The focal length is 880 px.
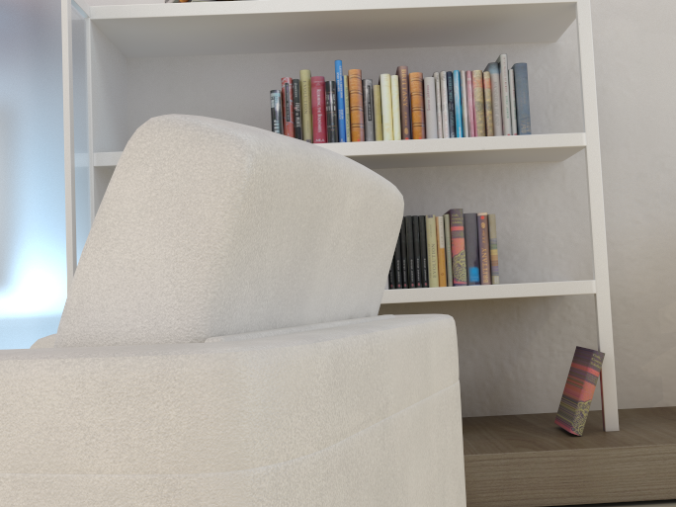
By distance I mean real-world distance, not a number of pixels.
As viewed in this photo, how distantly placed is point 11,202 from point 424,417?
1658 mm

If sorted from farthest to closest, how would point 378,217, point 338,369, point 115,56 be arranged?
1. point 115,56
2. point 378,217
3. point 338,369

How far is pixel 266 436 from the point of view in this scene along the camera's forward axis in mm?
842

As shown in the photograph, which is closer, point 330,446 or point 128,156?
point 330,446

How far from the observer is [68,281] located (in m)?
2.49

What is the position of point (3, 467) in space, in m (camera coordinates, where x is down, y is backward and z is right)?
(0.21, -0.88, -0.33)

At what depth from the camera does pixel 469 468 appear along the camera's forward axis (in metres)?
2.43

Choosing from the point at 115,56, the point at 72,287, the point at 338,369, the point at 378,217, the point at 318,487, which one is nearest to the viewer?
the point at 318,487

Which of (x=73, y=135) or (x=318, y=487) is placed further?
(x=73, y=135)

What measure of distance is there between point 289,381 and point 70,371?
21 cm

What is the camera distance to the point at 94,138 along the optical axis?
2752 mm

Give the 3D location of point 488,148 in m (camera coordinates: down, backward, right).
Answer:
(-0.33, -2.72, 0.47)

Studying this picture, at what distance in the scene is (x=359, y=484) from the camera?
100cm

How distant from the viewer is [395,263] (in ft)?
9.08

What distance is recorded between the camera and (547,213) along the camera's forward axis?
3168 mm

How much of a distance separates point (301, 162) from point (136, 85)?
228cm

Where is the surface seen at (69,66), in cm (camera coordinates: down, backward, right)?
(-54, -253, -77)

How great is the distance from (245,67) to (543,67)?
3.60ft

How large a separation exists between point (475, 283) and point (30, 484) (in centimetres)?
204

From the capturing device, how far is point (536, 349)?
3145mm

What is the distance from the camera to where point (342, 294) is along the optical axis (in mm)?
1337

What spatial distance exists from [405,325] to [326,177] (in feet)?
0.80

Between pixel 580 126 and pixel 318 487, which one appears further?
pixel 580 126
